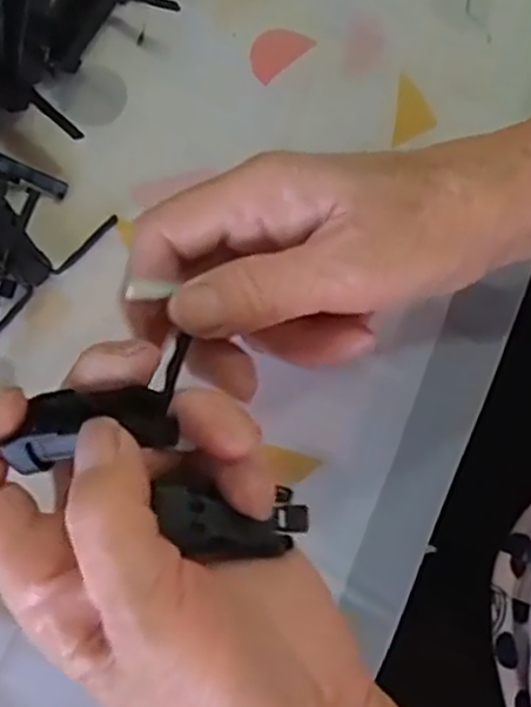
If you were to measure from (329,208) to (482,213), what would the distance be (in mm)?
47

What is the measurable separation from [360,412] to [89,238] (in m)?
0.142

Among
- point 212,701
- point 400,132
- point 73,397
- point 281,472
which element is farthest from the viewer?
point 400,132

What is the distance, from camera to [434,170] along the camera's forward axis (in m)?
0.235

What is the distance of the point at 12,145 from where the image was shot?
34.7cm

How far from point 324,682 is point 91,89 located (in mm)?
275

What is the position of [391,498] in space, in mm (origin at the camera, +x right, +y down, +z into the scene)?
(52, 59, 317)

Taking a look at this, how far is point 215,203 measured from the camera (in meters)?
0.238

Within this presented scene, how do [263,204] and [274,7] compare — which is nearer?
[263,204]

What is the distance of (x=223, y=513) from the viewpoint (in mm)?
222

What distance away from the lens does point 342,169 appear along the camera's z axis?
0.773 feet

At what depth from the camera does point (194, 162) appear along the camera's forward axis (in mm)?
340

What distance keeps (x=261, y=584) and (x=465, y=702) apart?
1.021 ft

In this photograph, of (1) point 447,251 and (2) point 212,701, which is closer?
(2) point 212,701

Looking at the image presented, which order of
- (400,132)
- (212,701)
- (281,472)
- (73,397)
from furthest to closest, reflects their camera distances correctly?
(400,132) > (281,472) > (73,397) > (212,701)

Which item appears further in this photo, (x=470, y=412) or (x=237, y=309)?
(x=470, y=412)

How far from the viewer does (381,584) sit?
307mm

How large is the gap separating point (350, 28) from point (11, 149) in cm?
17.1

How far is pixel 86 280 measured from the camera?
335 millimetres

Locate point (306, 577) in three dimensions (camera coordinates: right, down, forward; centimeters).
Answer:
(1.2, 6.7, 23.3)

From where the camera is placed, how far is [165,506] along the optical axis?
0.718ft

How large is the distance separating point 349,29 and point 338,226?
0.177 meters

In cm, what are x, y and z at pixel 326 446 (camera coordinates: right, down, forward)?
(2.5, 3.8, 31.6)
